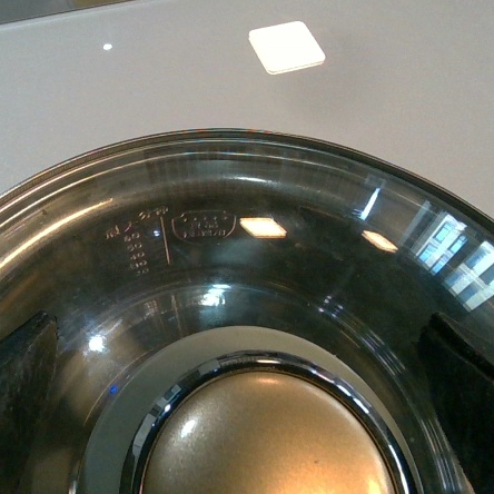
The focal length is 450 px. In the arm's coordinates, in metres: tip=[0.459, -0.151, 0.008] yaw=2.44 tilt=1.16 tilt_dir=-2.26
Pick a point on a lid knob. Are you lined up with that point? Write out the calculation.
Lid knob: pixel (268, 440)
Where the gripper would land, going straight down: (206, 465)
Offset right in the image ≈ 0.003 m
Offset up in the image ≈ -0.027 m (measured parallel to the ground, though from here the point appears above the landing spot)
Image right, in the arm's axes = (cos(yaw), sin(yaw)) = (cos(2.44), sin(2.44)) = (-0.764, 0.645)
Image up, in the arm's axes = (-sin(yaw), cos(yaw)) = (-0.645, -0.764)
Move = offset right * image right + offset up * image up = 0.003 * (-0.764, 0.645) + (-0.027) * (-0.645, -0.764) = (0.015, 0.023) m
Target = tip + move = (0.459, -0.151) + (0.015, 0.023) = (0.474, -0.128) m
Length of the move = sqrt(0.015^2 + 0.023^2) = 0.027 m
Lined up (within 0.02 m)? 0.027 >= 0.02, so no
